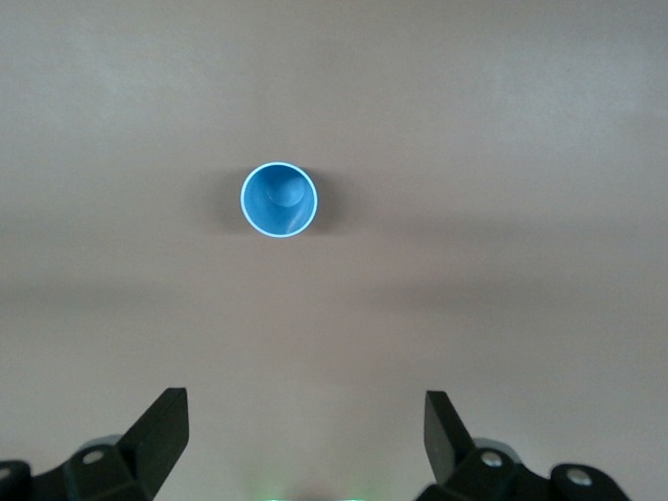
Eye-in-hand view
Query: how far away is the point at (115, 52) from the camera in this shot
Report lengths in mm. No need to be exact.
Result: Roughly 464 mm
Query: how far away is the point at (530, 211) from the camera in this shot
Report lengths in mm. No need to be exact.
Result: Roughly 539 mm
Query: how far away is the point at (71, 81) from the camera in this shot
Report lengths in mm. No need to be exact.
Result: Roughly 470 mm
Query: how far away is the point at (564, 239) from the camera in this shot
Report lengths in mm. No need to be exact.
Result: Roughly 551 mm
